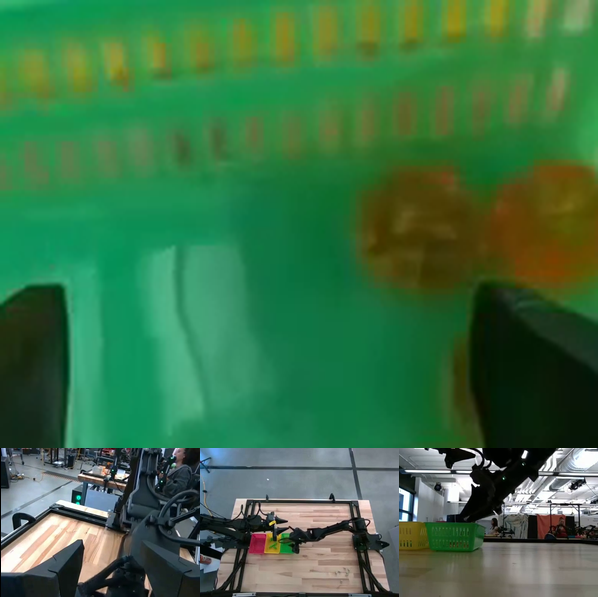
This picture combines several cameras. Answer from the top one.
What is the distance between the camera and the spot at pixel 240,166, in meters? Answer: 0.192 meters
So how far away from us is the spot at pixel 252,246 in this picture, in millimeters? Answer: 191 millimeters
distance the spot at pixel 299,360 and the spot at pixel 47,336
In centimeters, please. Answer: 9.6 centimeters
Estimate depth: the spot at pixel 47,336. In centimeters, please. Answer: 9.1 centimeters
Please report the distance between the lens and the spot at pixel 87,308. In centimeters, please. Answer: 18.7 centimeters
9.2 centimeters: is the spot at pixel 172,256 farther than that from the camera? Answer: Yep
